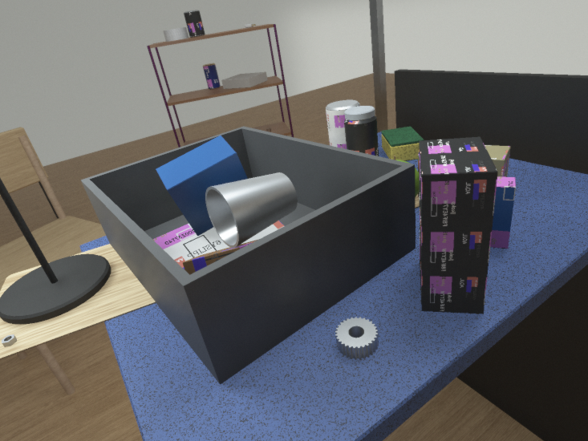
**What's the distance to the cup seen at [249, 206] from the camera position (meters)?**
0.406 m

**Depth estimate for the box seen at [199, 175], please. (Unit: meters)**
0.468 m

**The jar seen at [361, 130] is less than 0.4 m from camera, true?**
no

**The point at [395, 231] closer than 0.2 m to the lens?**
no

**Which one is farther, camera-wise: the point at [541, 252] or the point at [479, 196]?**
the point at [541, 252]

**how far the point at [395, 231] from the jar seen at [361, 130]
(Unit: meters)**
0.335 m

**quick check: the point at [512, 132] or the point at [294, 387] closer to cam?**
the point at [294, 387]

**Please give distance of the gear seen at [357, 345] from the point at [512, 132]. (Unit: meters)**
0.625 m

